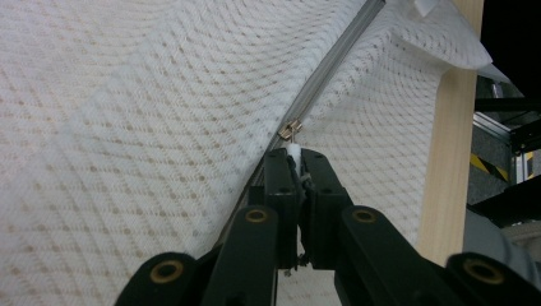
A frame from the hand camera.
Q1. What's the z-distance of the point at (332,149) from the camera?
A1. 16.0 cm

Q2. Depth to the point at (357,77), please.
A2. 17.1 cm

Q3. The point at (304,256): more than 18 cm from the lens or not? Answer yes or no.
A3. no

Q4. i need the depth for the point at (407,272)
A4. 5.1 cm

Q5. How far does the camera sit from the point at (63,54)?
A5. 13.9 cm

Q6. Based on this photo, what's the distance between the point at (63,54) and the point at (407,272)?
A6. 17.3 cm

